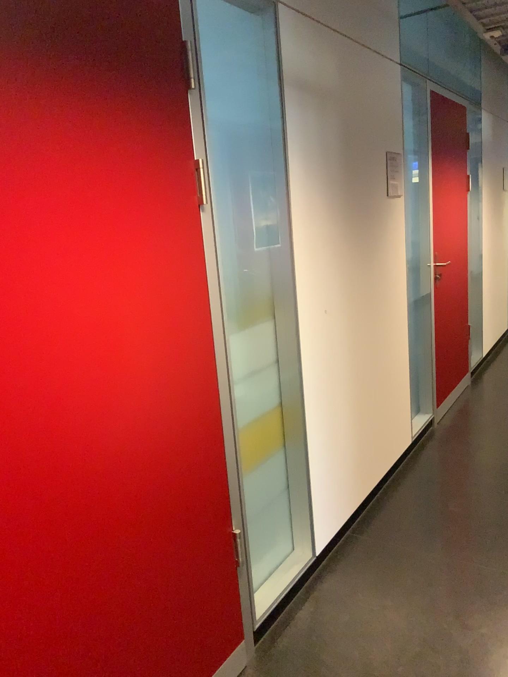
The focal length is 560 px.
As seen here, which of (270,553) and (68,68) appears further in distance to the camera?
(270,553)

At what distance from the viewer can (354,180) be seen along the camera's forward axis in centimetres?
250

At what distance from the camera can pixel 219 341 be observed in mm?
1705

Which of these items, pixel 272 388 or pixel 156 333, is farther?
pixel 272 388

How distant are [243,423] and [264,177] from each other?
0.90 metres

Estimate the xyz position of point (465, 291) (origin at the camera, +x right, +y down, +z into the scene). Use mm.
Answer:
(1653, -312, 4371)

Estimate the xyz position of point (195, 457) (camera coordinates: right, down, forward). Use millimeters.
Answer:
(-165, 366, 1626)

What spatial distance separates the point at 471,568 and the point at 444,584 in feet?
0.52

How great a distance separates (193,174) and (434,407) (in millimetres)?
2921

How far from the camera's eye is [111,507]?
4.42ft

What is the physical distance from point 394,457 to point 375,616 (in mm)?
1151

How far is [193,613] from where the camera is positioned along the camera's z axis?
1.64m

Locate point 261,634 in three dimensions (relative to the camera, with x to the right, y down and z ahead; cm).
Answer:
(3, 108, 200)

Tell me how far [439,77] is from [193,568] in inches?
130

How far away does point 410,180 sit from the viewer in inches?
125

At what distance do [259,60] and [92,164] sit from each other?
963 mm

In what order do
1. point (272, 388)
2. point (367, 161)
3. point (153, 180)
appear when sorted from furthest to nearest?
point (367, 161) → point (272, 388) → point (153, 180)

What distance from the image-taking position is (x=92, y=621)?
1.31m

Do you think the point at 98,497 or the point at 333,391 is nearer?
the point at 98,497

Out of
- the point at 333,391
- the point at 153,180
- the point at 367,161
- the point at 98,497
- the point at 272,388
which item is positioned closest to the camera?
the point at 98,497

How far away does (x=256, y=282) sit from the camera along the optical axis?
2.10 m

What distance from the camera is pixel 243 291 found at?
2.04 meters

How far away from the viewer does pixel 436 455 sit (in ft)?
10.8
